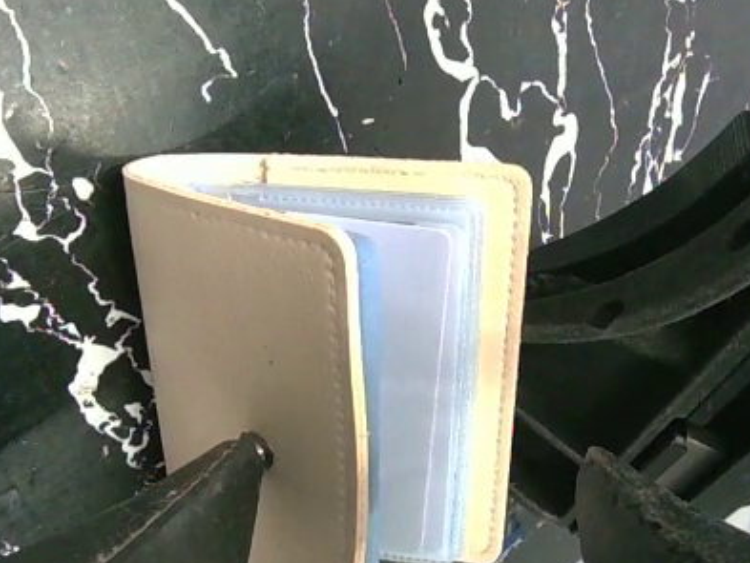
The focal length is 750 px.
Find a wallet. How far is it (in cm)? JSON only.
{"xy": [334, 298], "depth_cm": 12.8}
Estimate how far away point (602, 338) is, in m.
0.171
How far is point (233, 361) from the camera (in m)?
0.149
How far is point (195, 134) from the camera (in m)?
0.166
